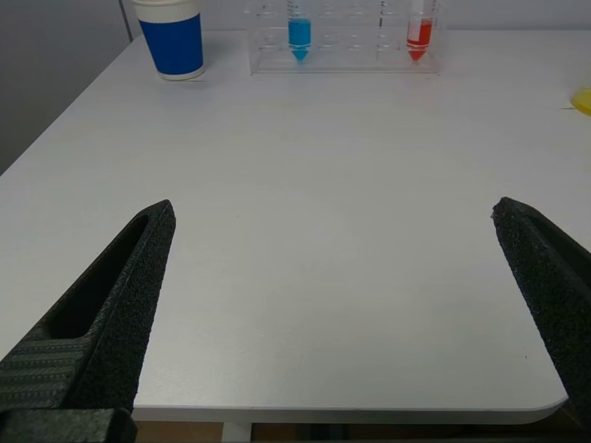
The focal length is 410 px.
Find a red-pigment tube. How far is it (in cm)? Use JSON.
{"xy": [419, 36], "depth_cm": 50.0}
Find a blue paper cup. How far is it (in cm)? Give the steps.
Position in the image: (172, 36)
Opposite edges: (146, 41), (202, 37)
Apparent size = sqrt((202 - 146)**2 + (41 - 37)**2) = 56 px
Physical size ~ 6.6 cm
Depth = focal length * physical size / apparent size = 410 * 6.6 / 56 = 48.3 cm
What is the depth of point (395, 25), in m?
0.605
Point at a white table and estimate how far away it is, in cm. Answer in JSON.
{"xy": [311, 251], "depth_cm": 29.1}
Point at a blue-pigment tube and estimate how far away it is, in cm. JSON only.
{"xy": [299, 36], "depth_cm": 51.0}
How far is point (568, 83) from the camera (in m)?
0.496
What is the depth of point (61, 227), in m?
0.312
